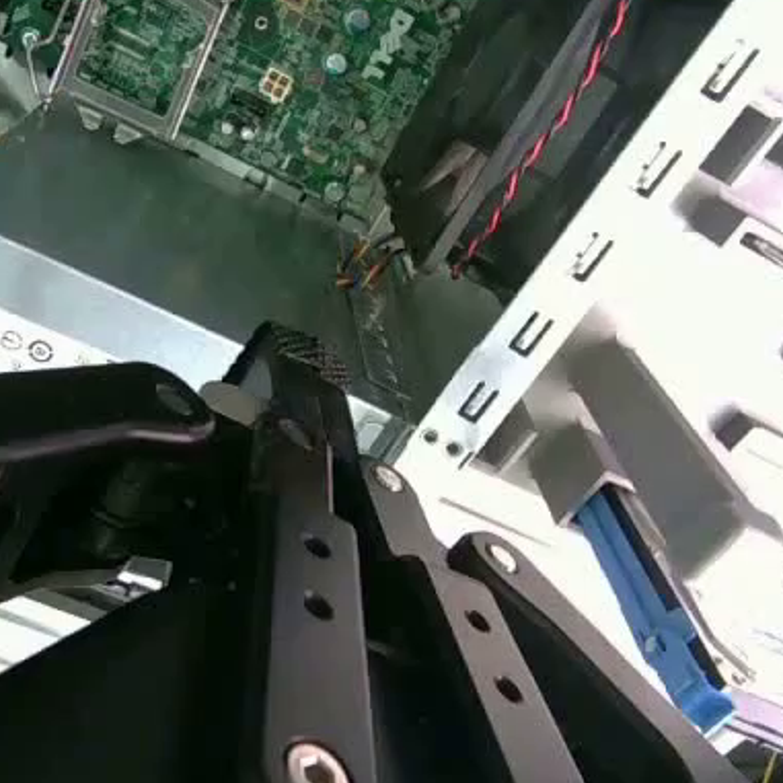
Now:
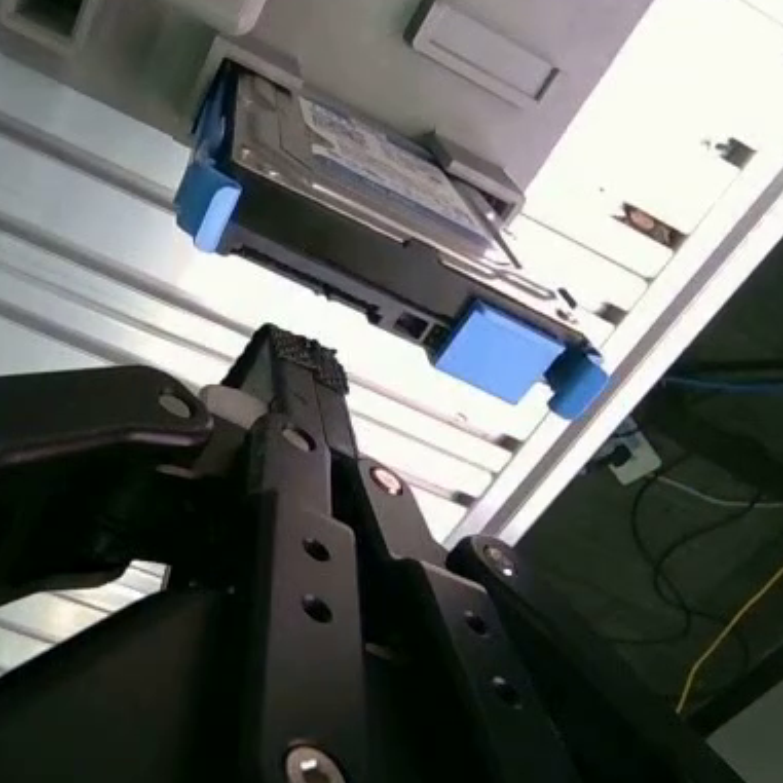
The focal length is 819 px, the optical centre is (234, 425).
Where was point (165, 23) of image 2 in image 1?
[538, 425]
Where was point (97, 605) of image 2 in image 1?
out of view
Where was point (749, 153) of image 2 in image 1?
out of view
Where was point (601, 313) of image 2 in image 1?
out of view
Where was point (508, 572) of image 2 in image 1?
on the gripper
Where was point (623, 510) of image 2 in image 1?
hidden
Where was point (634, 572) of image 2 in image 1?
hidden
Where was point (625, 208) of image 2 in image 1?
out of view
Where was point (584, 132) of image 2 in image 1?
out of view
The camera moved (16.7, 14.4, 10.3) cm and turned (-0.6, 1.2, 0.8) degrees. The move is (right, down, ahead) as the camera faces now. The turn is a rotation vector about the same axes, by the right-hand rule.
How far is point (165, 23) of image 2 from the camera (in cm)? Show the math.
Same point in image 1: (538, 425)
Lens distortion: small
Corrected for the turn = (538, 425) rotated by (0.6, -1.2, -0.8) degrees = (519, 412)
Shift in y = 412 - 23 = 389 px
Pixels from centre = 412 - 425 = -13 px
Depth = (focal length * move down - pixels from centre * move ahead) / shift = (819 * 14.4 - (-13) * 10.3) / 389 = (11793.6 - (-133.9)) / 389 = 11927.5 / 389 = 30.7 cm
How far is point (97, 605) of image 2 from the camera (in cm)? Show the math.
Same point in image 1: out of view, so can't triangulate
Depth ~ 48.0 cm
